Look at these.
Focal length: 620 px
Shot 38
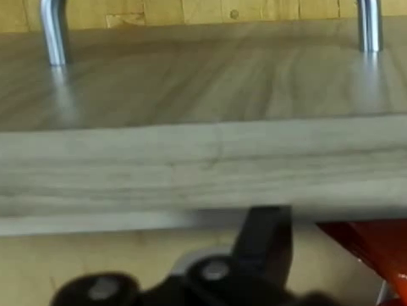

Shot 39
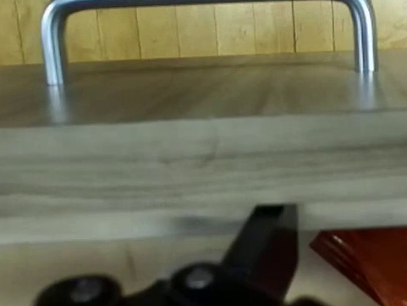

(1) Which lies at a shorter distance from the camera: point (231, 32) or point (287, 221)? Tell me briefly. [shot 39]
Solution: Going with point (287, 221).
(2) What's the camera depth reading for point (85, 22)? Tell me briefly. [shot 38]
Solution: Close to 97.1cm.
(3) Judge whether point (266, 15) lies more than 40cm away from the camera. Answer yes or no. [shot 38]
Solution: yes
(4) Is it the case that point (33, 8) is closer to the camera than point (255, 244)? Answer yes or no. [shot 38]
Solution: no
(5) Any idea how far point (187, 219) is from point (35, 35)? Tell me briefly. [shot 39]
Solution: About 89.5cm, straight-line.
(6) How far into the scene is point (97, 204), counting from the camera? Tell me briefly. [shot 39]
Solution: Roughly 14.8cm.
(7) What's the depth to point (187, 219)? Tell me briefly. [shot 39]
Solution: Roughly 14.4cm.
